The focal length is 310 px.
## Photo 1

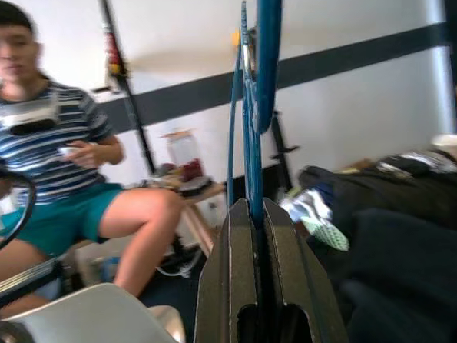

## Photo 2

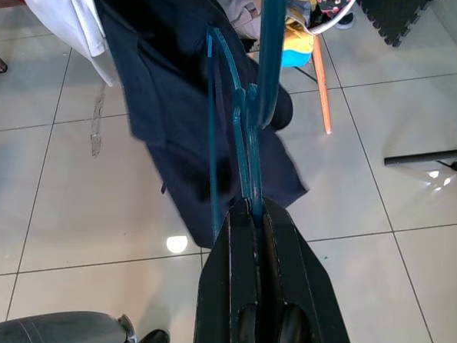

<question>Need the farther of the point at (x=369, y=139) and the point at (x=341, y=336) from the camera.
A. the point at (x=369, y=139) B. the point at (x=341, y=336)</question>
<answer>A</answer>
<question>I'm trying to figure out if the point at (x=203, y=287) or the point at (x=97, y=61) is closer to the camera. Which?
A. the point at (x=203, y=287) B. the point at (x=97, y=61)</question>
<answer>A</answer>
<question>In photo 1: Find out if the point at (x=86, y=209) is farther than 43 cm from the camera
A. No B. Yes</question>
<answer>B</answer>
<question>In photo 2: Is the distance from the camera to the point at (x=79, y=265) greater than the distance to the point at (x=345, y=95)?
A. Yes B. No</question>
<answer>B</answer>
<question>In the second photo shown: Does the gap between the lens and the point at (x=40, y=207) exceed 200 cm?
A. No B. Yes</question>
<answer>A</answer>
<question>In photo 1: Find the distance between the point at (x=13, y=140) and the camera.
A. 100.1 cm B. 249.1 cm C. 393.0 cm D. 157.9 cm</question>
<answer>A</answer>
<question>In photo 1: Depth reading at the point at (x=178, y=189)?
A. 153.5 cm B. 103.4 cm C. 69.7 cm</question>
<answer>B</answer>
